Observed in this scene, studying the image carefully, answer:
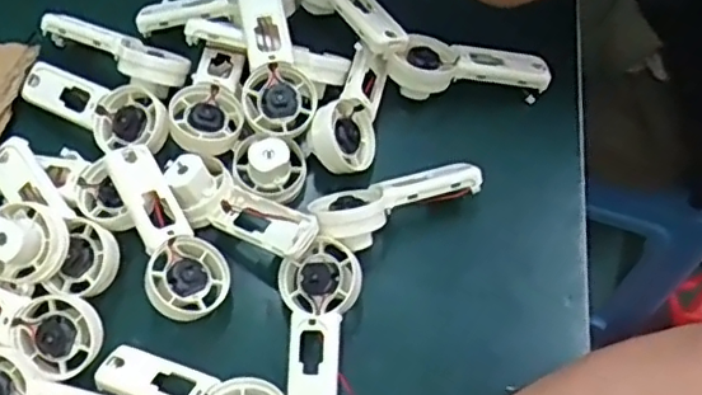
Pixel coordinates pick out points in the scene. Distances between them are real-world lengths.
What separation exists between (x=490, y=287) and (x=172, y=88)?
21.1 cm

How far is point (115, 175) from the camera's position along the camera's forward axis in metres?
0.351

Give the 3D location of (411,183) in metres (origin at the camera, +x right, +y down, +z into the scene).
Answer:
(0.032, -0.007, 0.378)

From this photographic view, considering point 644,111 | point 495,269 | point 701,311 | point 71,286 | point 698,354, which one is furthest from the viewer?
point 701,311

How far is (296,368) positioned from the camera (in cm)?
33.6

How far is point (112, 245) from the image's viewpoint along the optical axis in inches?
13.69

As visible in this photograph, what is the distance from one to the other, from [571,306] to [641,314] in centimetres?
65.9

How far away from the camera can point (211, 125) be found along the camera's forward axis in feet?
1.254

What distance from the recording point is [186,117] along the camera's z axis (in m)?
0.380

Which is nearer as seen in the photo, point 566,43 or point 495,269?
point 495,269

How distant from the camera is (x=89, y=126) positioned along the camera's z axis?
38.4 cm

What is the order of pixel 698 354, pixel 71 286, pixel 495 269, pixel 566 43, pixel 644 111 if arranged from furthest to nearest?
pixel 644 111
pixel 566 43
pixel 495 269
pixel 71 286
pixel 698 354

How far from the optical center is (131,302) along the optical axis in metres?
0.359

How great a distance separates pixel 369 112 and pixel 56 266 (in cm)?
18.4

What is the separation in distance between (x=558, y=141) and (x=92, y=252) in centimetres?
26.7

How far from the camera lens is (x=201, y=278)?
1.140 feet

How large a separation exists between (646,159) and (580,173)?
233mm

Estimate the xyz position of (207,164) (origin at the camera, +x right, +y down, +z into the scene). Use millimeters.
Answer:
(-77, -18, 377)

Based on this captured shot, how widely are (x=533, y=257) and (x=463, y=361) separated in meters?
0.073

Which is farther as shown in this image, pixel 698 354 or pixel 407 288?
pixel 407 288

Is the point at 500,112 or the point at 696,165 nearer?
the point at 500,112

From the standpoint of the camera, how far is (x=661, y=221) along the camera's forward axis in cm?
76.3

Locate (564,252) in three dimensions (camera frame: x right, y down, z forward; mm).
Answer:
(116, 30, 390)
